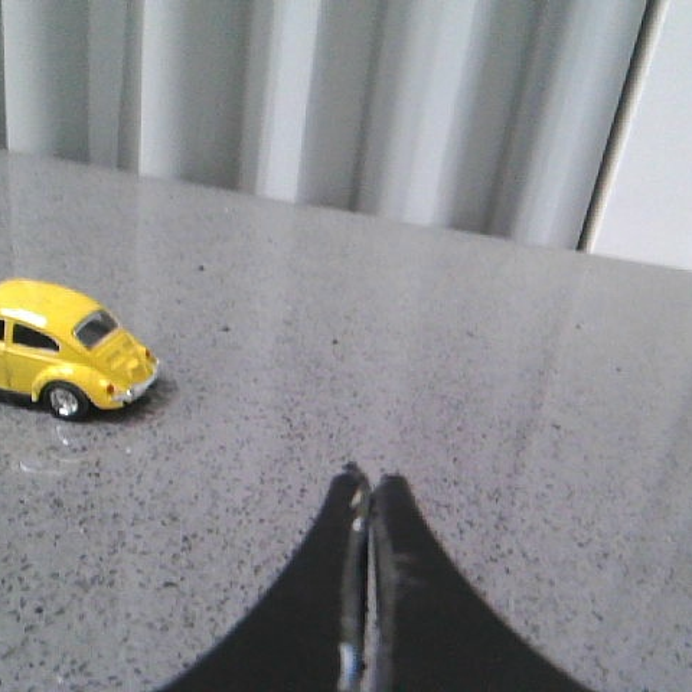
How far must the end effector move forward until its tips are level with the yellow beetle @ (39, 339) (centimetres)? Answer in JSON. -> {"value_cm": 16.3}
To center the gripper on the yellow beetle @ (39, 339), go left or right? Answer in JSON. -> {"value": "left"}
